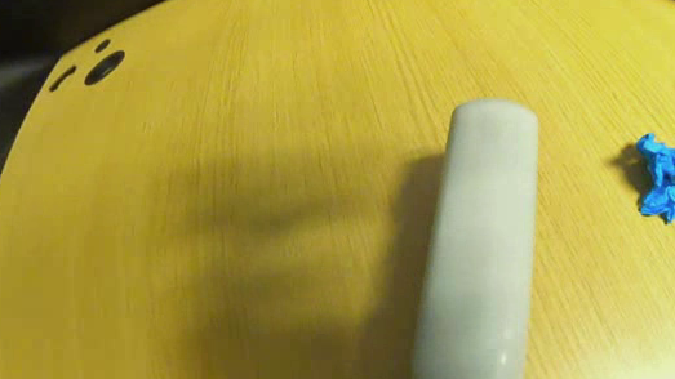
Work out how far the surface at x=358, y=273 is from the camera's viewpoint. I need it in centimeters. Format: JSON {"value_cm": 18.0}
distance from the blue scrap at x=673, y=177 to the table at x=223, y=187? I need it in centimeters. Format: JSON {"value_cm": 23.3}
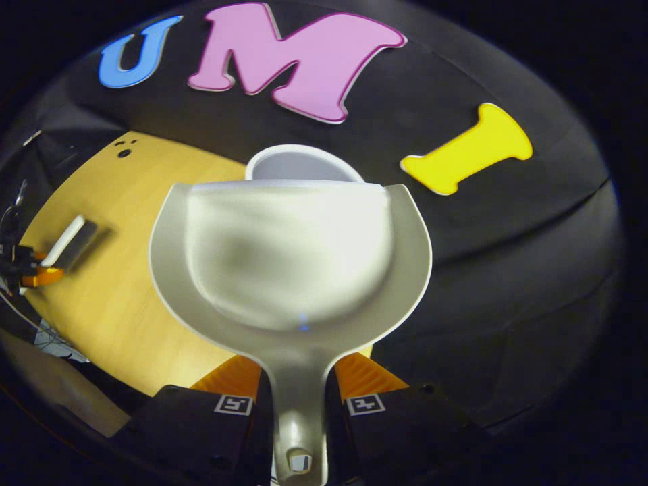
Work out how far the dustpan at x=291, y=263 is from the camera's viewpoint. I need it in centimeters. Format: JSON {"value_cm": 15.8}
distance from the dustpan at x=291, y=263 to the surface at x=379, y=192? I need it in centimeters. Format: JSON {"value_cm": 9.8}
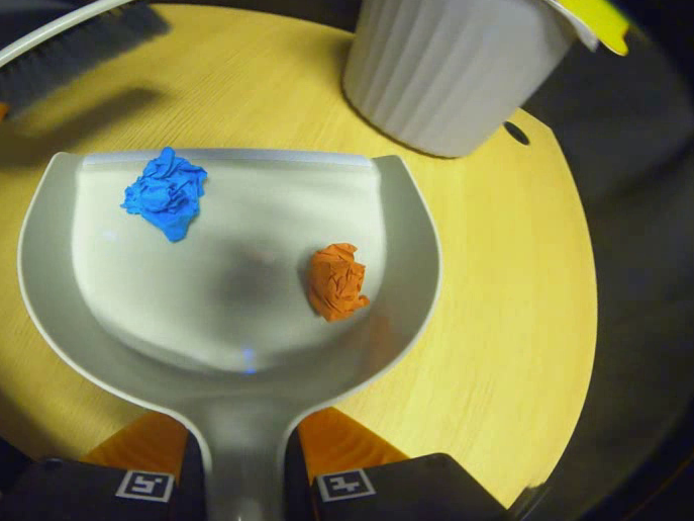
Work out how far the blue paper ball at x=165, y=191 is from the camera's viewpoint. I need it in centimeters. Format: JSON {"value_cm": 13.8}
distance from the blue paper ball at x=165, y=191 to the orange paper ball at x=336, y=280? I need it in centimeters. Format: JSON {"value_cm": 10.0}
